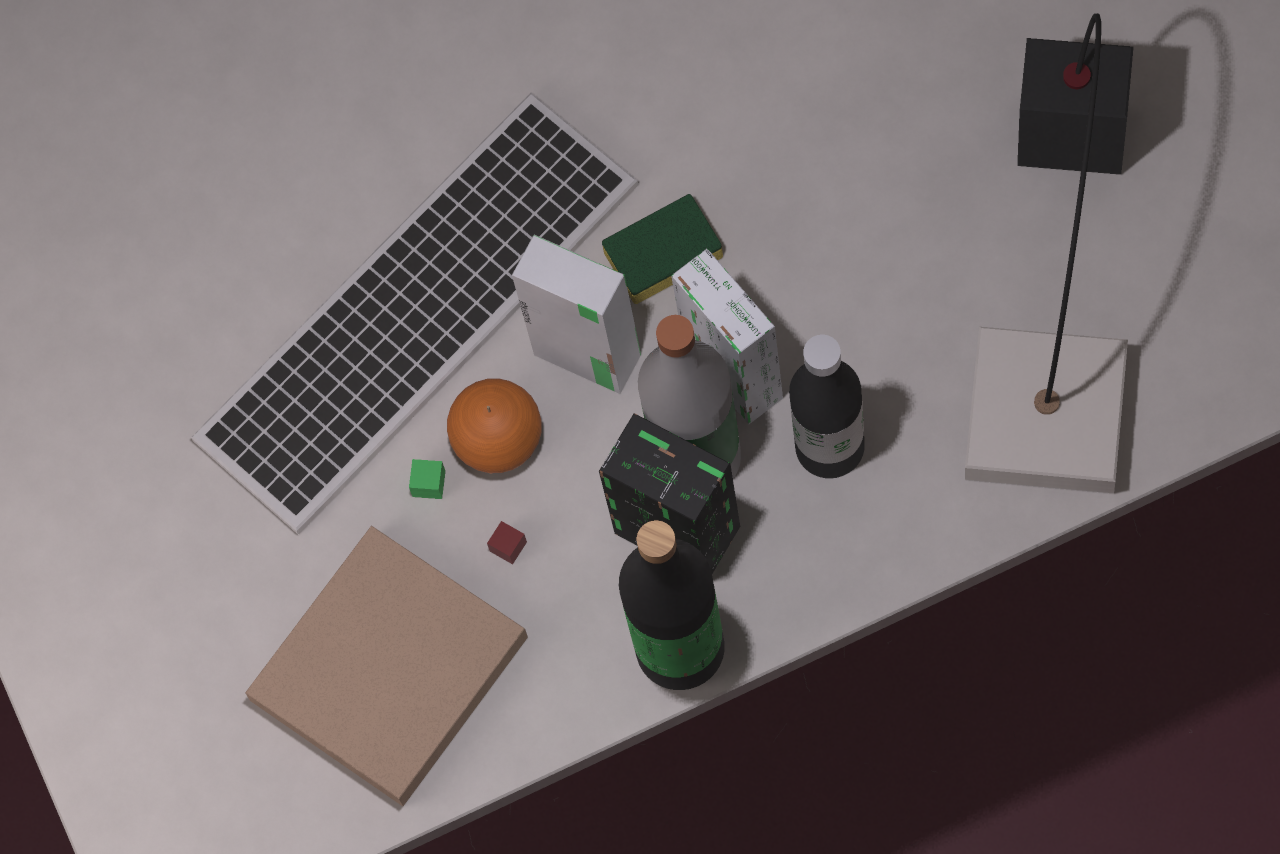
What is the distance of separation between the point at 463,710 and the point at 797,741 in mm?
709

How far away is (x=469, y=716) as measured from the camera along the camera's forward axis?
3.394 m

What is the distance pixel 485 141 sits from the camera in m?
3.556

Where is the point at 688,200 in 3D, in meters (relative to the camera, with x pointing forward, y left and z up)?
(3.507, -0.042, 0.198)

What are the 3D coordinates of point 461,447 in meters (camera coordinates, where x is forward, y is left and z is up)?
(3.417, 0.152, -0.018)

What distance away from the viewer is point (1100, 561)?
404.2cm

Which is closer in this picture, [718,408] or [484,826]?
[718,408]

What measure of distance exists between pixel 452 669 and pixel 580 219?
0.425 meters

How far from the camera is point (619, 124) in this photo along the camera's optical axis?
3.567 m

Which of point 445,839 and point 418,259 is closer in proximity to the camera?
point 418,259

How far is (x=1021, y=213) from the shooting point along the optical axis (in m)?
3.511

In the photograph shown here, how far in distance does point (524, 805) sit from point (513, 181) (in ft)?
2.476

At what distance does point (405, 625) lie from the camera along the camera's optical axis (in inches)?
133.73

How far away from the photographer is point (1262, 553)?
403.3 cm

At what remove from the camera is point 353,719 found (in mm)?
3372

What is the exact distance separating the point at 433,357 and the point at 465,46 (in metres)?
0.306

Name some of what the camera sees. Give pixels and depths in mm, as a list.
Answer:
- box [731, 332]: 3304 mm

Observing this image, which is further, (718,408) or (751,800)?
(751,800)
